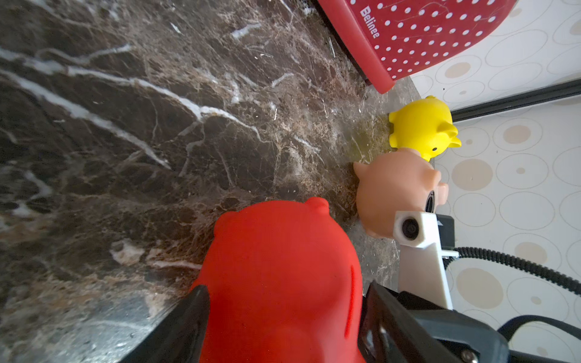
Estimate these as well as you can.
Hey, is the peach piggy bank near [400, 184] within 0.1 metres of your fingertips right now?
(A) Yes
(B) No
B
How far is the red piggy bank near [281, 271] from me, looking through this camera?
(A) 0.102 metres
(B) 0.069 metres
A
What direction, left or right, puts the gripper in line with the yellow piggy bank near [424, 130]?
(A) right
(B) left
A
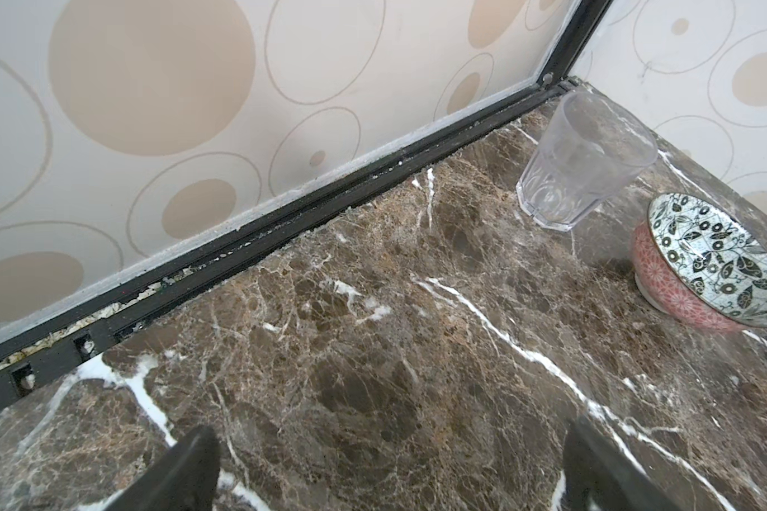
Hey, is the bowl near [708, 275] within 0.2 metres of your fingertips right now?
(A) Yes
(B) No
B
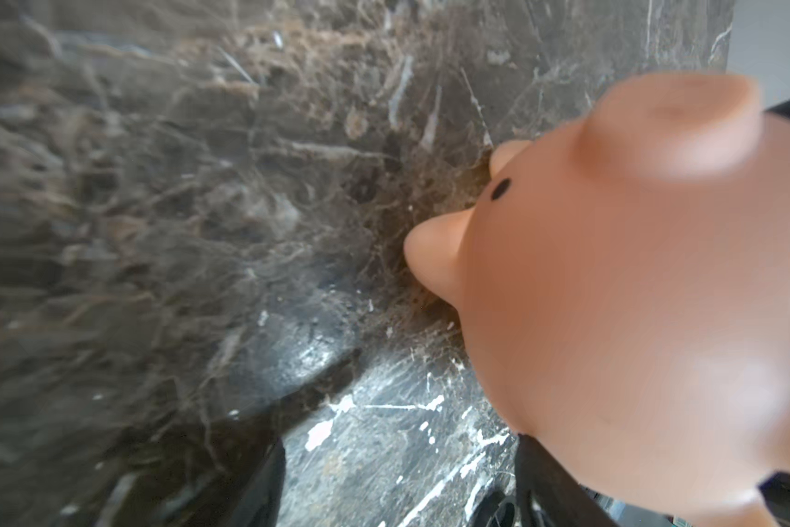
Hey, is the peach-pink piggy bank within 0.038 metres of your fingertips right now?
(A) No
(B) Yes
A
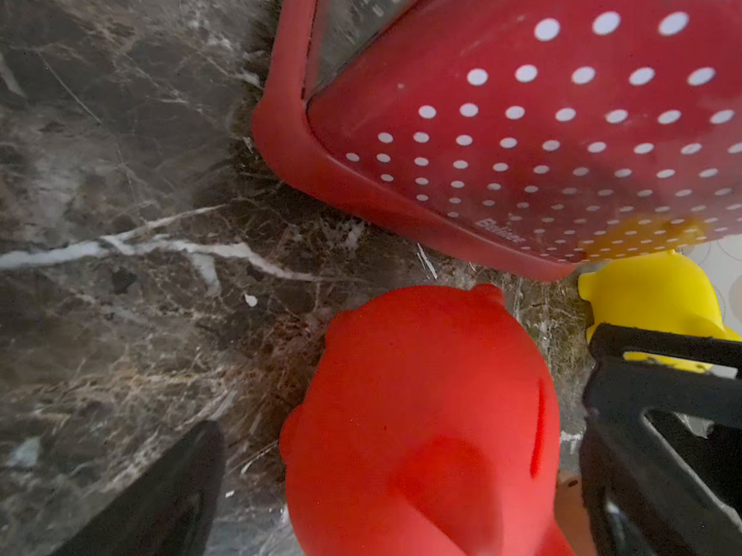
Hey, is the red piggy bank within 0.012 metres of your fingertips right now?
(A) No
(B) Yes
A
